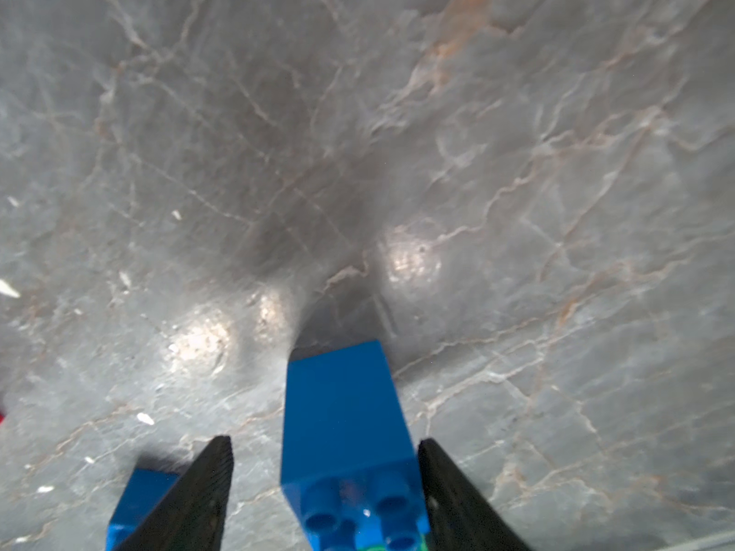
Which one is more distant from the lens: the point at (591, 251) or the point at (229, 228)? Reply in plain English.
The point at (591, 251) sits farther back.
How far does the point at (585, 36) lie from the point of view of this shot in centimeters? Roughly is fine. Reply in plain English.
Roughly 8 cm.
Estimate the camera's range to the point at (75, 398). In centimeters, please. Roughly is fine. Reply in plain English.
I'd estimate 9 cm.
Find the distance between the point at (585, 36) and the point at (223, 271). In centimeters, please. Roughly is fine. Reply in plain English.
I'd say 10 cm.
